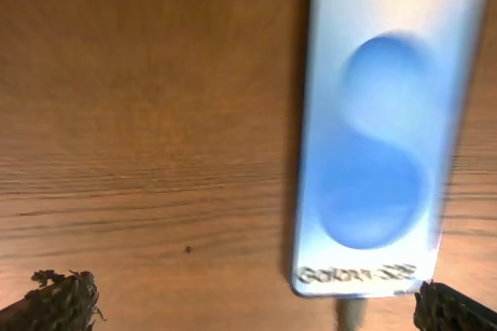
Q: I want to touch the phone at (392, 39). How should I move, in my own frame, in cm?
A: 5.2 cm to the right / 6.0 cm up / 7.7 cm forward
